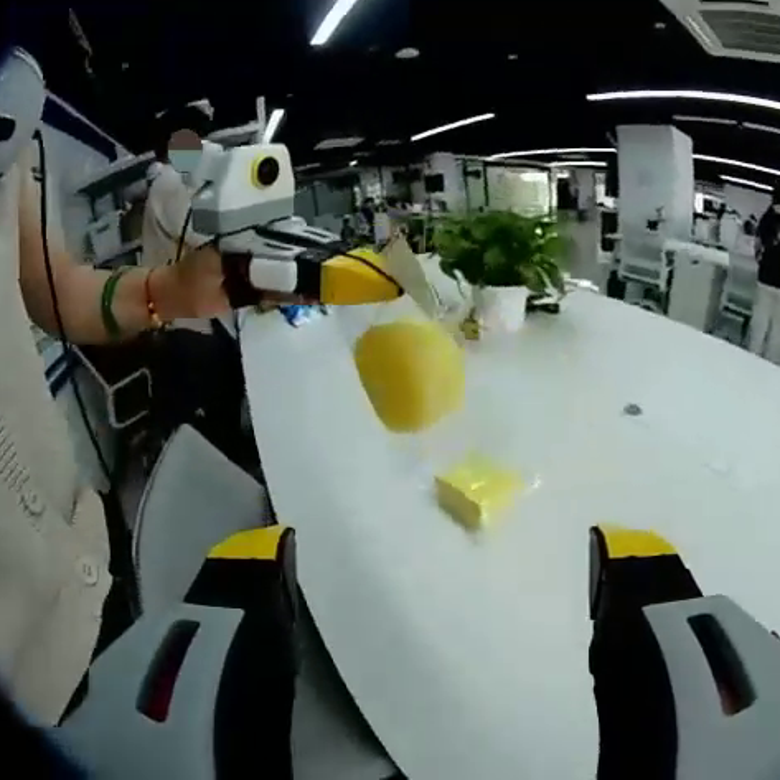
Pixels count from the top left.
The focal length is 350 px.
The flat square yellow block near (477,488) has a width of 8.8 cm.
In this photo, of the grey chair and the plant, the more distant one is the plant.
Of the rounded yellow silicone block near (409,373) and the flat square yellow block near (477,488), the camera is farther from the flat square yellow block.
